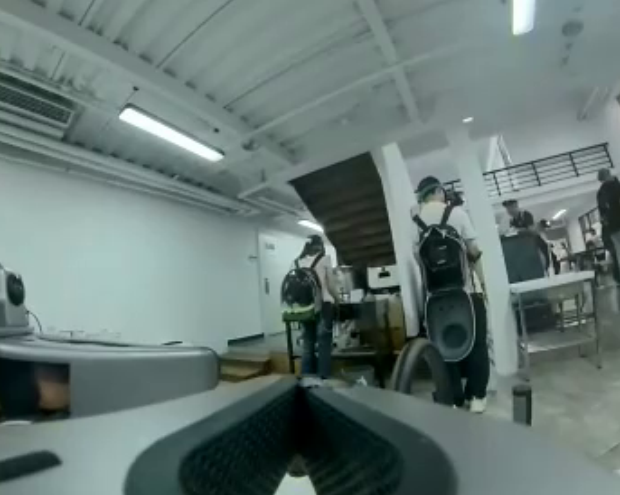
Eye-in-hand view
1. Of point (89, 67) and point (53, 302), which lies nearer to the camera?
point (89, 67)
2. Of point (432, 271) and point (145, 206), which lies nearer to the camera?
point (432, 271)
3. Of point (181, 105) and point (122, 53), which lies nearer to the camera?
point (122, 53)
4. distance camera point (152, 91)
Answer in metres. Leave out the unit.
1.81
